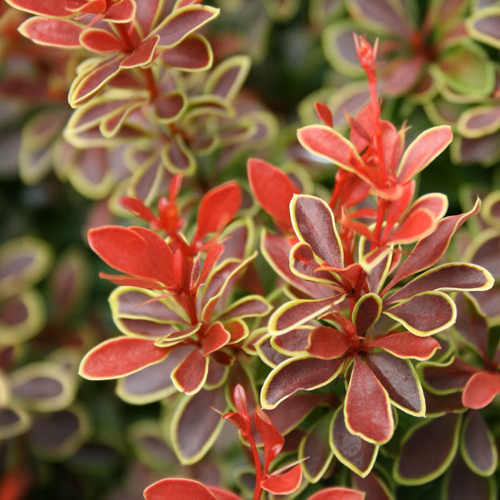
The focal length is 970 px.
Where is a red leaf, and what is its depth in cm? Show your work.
Pixel: (432, 246)
Endpoints: (380, 295), (479, 200)
Apparent size = sqrt((479 - 380)^2 + (295 - 200)^2) = 137 px
Actual size ≈ 3.2 cm
Distance from the camera = focal length * actual size / apparent size = 970 * 3.2 / 137 = 22.7 cm
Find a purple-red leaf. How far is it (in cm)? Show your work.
Pixel: (368, 405)
Endpoints: (356, 355), (377, 443)
Apparent size = sqrt((377 - 356)^2 + (443 - 355)^2) = 90 px
Actual size ≈ 2.0 cm
Distance from the camera = focal length * actual size / apparent size = 970 * 2.0 / 90 = 21.6 cm
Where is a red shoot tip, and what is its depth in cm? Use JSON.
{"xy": [366, 53], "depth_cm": 21.3}
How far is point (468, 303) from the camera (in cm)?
24.3
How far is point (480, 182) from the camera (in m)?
0.30
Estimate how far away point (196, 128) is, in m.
0.29
